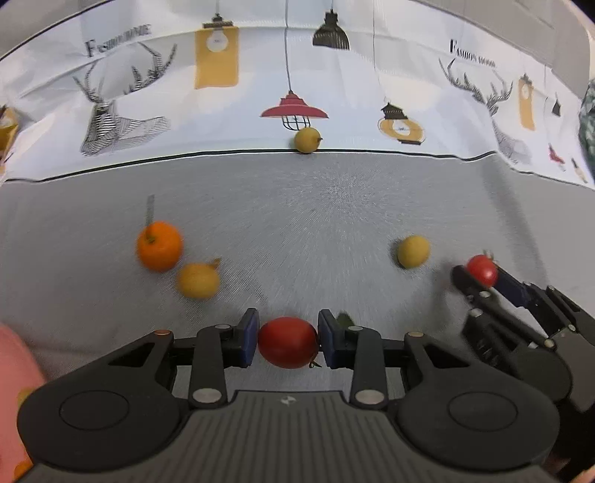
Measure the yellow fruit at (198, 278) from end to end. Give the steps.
Physical size ≈ 2.7 cm
Edge pixels: (198, 262), (198, 299)
Apparent size = 299 - 262 = 37 px
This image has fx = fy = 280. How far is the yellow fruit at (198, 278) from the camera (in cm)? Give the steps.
Distance from the camera = focal length · physical size / apparent size = 280 · 2.7 / 37 = 20.4 cm
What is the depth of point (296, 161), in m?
0.274
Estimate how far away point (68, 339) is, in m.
0.167
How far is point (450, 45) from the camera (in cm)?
34.0
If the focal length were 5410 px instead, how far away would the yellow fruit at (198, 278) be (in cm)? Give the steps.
Distance from the camera = focal length · physical size / apparent size = 5410 · 2.7 / 37 = 394.8 cm
